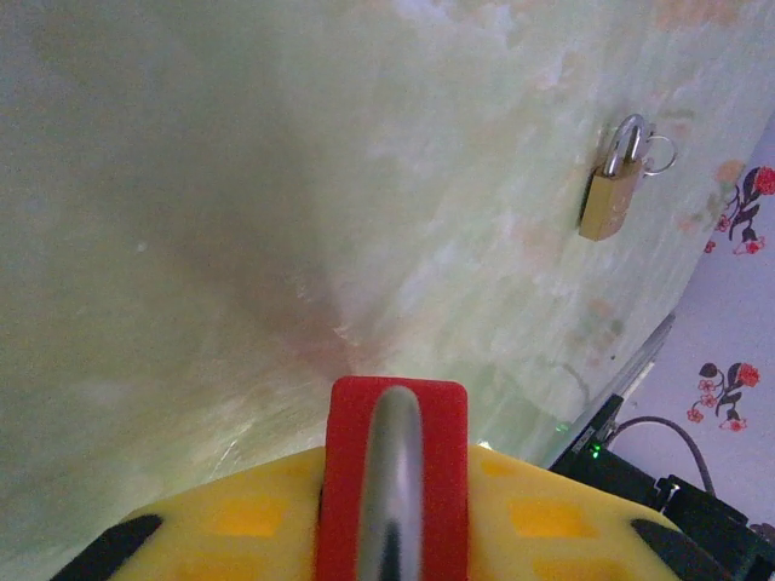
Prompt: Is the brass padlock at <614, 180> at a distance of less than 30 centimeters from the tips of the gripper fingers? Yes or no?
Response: Yes.

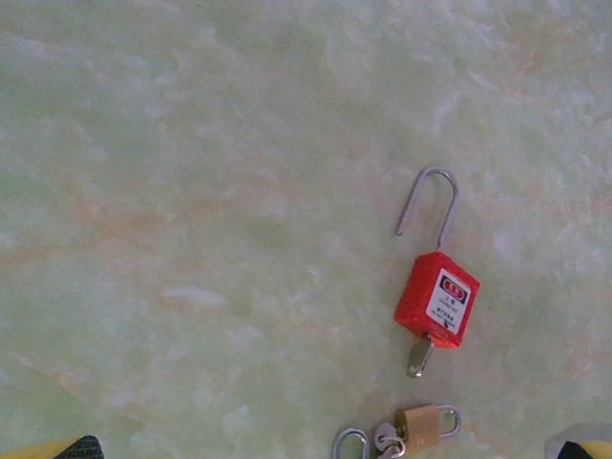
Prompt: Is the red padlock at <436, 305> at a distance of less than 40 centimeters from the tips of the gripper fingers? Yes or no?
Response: Yes.

